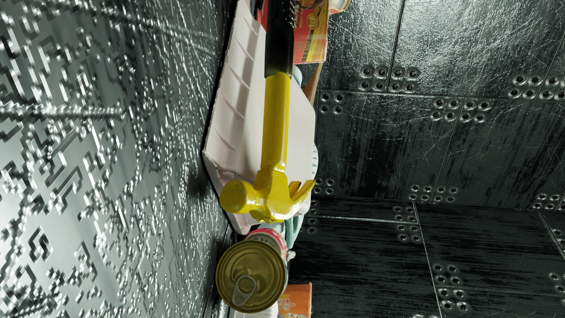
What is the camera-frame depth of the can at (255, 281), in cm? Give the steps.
Opposite edges: (251, 239), (251, 313)
True span across the view ≈ 8.7 cm
Apparent span = 313 - 239 = 74 px
Focal length ≈ 410 px
Depth = focal length · true span / apparent span = 410 · 8.7 / 74 = 48.2 cm
